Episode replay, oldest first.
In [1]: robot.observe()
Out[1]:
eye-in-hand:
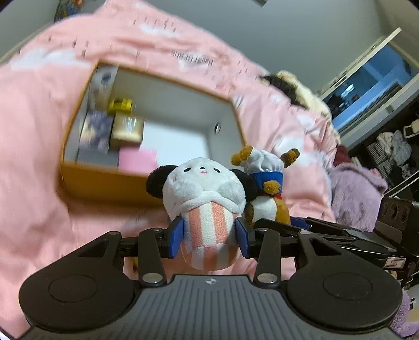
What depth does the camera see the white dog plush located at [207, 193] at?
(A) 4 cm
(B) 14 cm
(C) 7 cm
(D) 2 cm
B

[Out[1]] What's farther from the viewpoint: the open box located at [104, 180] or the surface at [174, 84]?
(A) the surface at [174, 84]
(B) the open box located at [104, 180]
A

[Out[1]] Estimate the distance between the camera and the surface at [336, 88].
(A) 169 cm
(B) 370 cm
A

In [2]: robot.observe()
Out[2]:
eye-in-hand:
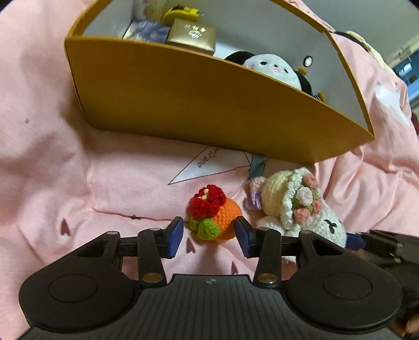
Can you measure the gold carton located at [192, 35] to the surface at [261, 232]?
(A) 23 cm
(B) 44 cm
A

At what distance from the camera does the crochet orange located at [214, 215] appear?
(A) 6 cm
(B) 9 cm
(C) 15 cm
C

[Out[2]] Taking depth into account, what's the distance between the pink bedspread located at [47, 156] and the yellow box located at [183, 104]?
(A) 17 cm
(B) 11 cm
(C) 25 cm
B

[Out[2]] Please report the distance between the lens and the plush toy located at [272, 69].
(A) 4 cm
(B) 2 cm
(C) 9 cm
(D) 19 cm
D

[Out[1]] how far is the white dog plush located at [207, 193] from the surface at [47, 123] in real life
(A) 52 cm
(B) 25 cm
B

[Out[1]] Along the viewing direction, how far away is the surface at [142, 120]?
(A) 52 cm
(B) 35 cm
B

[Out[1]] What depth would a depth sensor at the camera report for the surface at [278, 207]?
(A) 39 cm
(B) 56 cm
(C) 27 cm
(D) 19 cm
D

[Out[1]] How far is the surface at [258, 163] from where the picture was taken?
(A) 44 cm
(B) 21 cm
B

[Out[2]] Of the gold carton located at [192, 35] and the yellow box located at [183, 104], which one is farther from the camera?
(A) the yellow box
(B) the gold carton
B

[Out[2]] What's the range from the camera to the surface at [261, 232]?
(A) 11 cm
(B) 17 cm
A

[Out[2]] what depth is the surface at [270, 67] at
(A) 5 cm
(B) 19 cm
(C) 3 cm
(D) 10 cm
B

